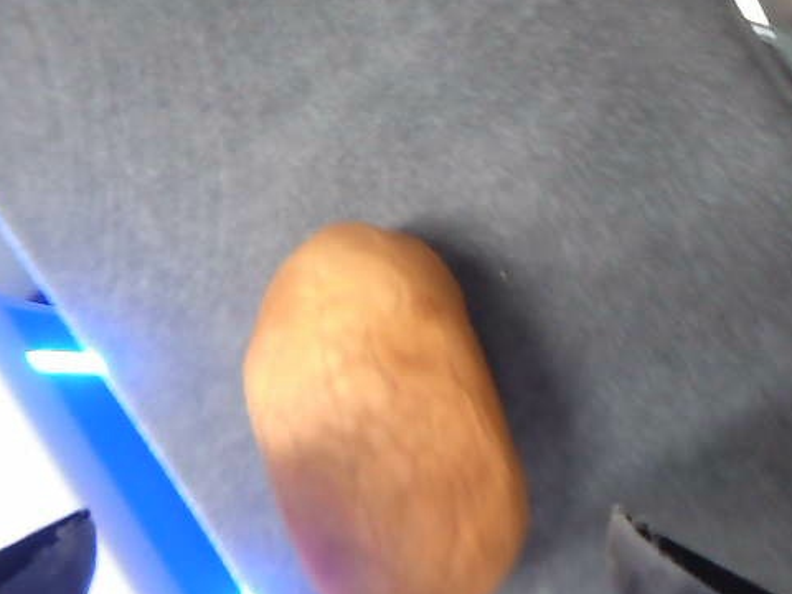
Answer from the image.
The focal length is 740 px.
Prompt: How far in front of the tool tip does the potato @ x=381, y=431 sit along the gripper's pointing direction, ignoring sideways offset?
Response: 1.0 inches

